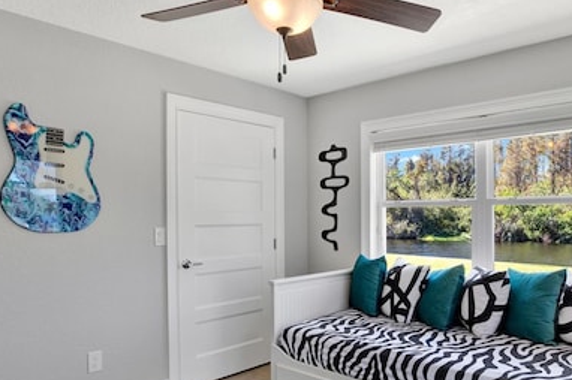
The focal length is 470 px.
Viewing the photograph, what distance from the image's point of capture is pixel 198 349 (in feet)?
11.0

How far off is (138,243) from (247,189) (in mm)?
956

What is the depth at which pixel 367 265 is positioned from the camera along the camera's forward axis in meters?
3.15

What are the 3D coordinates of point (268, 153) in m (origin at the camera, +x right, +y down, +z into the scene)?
(-0.13, -0.29, 3.88)

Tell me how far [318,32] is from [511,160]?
4.88 feet

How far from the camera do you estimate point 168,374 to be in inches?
125

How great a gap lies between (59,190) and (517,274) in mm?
2652

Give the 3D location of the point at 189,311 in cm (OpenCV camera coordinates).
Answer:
(-66, 86, 332)

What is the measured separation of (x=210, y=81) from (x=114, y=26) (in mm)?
851

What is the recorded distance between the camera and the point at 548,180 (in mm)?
2762

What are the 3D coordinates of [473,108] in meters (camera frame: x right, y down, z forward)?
(1.27, -0.55, 3.05)

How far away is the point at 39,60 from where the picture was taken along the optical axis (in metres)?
2.78

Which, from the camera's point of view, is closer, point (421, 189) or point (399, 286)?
point (399, 286)

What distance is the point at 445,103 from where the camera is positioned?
3238 millimetres

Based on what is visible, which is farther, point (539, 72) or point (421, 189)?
point (421, 189)

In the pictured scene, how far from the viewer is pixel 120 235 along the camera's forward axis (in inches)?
120

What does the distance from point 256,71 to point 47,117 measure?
1412 mm

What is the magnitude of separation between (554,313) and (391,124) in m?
1.81

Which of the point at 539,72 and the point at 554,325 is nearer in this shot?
the point at 554,325

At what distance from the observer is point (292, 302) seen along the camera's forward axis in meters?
2.88

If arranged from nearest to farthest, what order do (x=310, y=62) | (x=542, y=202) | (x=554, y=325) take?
1. (x=554, y=325)
2. (x=542, y=202)
3. (x=310, y=62)

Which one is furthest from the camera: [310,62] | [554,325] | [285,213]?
[285,213]

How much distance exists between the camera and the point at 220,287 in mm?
3513
